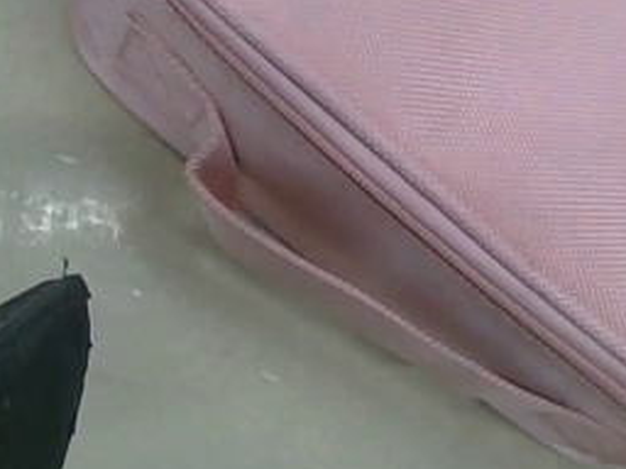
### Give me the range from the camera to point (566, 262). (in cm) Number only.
21.9

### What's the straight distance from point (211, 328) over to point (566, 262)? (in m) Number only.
0.115

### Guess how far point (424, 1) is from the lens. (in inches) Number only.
8.4

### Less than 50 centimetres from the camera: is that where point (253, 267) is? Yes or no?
yes

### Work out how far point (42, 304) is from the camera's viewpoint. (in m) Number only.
0.135

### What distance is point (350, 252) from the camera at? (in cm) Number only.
25.1

